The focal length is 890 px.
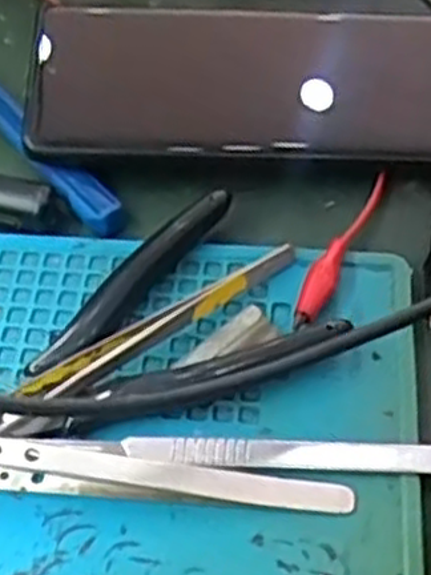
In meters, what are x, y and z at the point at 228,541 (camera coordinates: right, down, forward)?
(0.004, 0.072, 0.249)

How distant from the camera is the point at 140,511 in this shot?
0.253 meters

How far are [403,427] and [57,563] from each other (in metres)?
0.109

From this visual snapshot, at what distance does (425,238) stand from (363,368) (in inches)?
2.43

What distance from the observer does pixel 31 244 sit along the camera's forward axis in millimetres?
316

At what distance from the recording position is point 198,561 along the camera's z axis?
0.245m

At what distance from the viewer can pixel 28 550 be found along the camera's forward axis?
247 millimetres

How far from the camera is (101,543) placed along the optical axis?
0.248 m

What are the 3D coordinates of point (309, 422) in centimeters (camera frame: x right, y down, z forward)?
(2.9, 4.1, 27.0)

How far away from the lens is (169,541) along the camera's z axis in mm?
249

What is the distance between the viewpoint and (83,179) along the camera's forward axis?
0.326 meters

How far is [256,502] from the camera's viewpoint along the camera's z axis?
252mm

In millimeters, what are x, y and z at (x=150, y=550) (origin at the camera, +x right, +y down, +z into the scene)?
(-18, 75, 247)

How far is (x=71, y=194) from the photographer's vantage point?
1.065 feet
